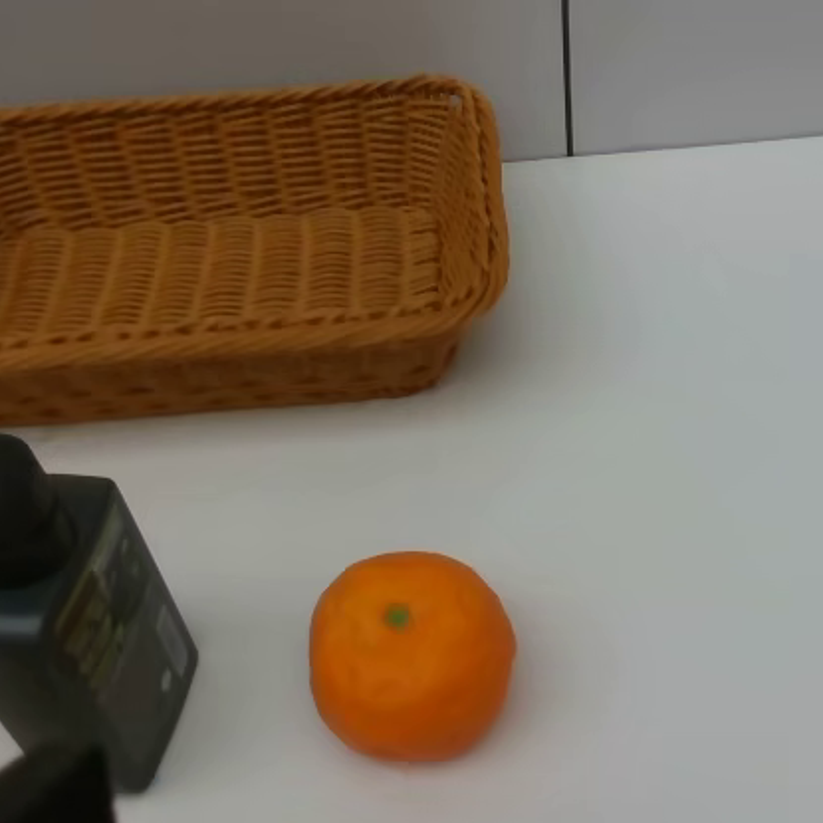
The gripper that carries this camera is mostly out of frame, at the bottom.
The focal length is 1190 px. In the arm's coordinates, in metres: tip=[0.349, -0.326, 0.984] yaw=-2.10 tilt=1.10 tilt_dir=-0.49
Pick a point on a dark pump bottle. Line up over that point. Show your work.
Dark pump bottle: at (66, 621)
Where the gripper would land: below the picture
Error right in the picture ≈ -0.157 m
Error up in the picture ≈ 0.150 m
Picture right, in the arm's axes = (cos(yaw), sin(yaw)) = (cos(-2.10), sin(-2.10)) = (-0.505, -0.863)
Picture up, in the arm's axes = (-sin(yaw), cos(yaw)) = (0.863, -0.505)
Move = error right × picture right + error up × picture up = -0.157 × (-0.505, -0.863) + 0.150 × (0.863, -0.505) = (0.209, 0.060) m
Target = tip + move = (0.349, -0.326) + (0.209, 0.060) = (0.558, -0.266) m
Distance to move = √(0.209² + 0.060²) = 0.217 m
Lined up before moving (within 0.02 m)? 0.217 ≥ 0.02, so no
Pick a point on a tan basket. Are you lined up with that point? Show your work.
Tan basket: at (201, 365)
Where the gripper would land: below the picture
Error right in the picture ≈ -0.164 m
Error up in the picture ≈ 0.322 m
Picture right, in the arm's axes = (cos(yaw), sin(yaw)) = (cos(-2.10), sin(-2.10)) = (-0.505, -0.863)
Picture up, in the arm's axes = (-sin(yaw), cos(yaw)) = (0.863, -0.505)
Move = error right × picture right + error up × picture up = -0.164 × (-0.505, -0.863) + 0.322 × (0.863, -0.505) = (0.361, -0.021) m
Target = tip + move = (0.349, -0.326) + (0.361, -0.021) = (0.710, -0.347) m
Distance to move = √(0.361² + (-0.021)²) = 0.362 m
Lined up (within 0.02 m)? 0.362 ≥ 0.02, so no
